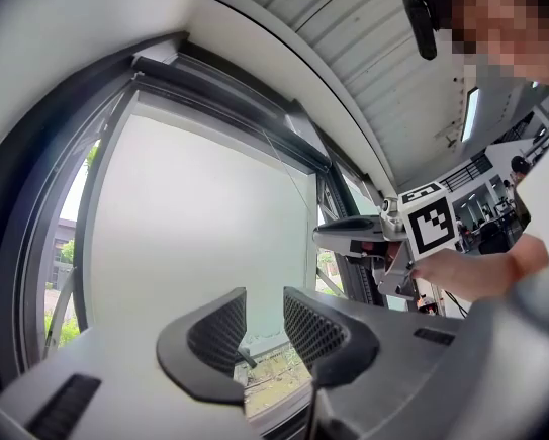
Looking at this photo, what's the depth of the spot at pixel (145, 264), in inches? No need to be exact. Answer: Roughly 11 in.
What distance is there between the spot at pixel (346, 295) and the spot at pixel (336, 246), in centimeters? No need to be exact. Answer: Roughly 51 cm.
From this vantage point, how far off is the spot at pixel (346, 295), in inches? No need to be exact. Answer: Roughly 23 in.
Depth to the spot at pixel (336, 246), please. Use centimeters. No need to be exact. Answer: Roughly 21 cm.
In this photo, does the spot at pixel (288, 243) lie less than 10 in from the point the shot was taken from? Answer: No.
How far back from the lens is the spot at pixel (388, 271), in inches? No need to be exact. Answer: Roughly 7 in.
